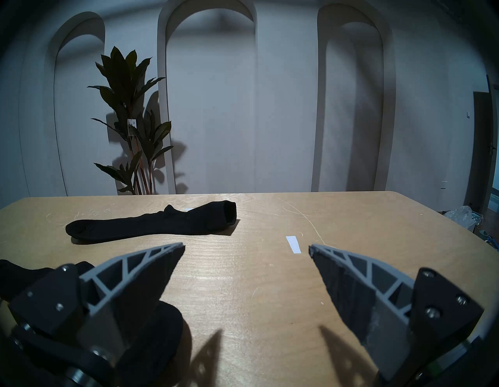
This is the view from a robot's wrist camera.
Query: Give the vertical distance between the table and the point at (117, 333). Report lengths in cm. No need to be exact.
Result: 8cm
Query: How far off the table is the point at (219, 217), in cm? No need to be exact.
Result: 3cm
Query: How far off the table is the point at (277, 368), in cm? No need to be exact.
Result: 0cm
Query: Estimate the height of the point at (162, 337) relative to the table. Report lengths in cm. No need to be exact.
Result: 2cm
